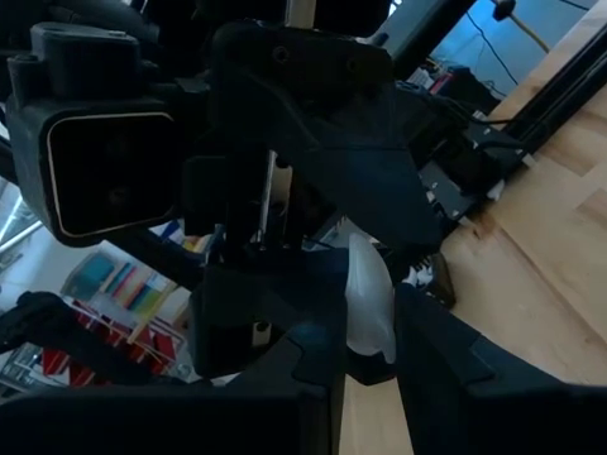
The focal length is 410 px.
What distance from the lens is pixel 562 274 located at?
35.5 cm

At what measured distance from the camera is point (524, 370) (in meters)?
0.061

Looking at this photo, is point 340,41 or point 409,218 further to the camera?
point 340,41

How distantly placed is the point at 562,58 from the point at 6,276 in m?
4.751

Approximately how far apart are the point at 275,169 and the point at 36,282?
468.1cm

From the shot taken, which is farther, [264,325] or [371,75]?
[264,325]

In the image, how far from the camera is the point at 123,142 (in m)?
0.142

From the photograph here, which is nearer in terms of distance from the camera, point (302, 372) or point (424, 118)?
point (302, 372)

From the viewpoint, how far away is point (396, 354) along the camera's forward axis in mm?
98

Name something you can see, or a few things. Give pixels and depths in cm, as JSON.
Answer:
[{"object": "white curved trinket", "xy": [367, 303], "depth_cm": 10.4}]

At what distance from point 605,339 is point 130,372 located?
751 mm

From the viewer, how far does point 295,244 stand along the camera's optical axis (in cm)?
17.7

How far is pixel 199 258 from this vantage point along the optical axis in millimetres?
579

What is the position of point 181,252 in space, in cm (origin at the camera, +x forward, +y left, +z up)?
(57.1, 16.6, -3.4)

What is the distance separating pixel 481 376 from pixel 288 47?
0.341 ft

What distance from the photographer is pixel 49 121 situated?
12.3 cm

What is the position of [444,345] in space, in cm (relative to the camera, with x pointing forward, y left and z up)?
(7.1, -2.5, -2.1)

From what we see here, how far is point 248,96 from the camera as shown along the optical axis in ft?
0.400
